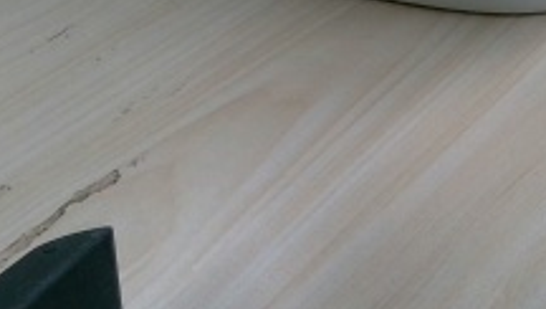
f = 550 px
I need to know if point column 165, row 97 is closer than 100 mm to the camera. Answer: no
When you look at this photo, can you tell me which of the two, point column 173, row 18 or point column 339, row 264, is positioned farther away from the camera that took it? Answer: point column 173, row 18
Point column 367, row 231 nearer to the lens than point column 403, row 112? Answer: yes
